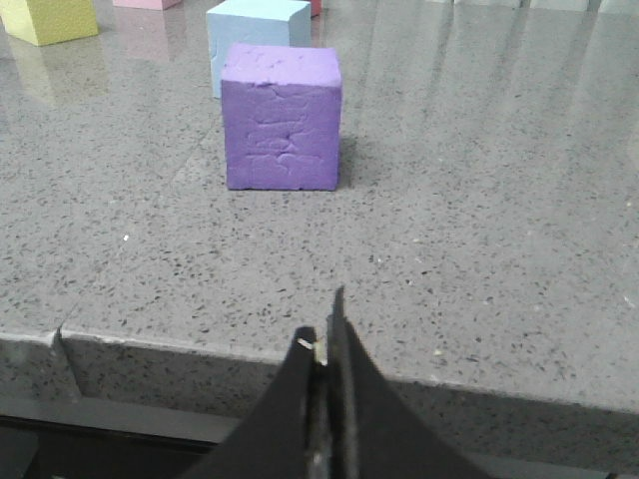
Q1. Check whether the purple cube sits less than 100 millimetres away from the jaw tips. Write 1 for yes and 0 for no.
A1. 0

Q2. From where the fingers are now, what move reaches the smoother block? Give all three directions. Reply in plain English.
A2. Seen from the gripper's frame, the fingertips reach the smoother block by moving 44 millimetres to the left, 79 millimetres up and 261 millimetres forward.

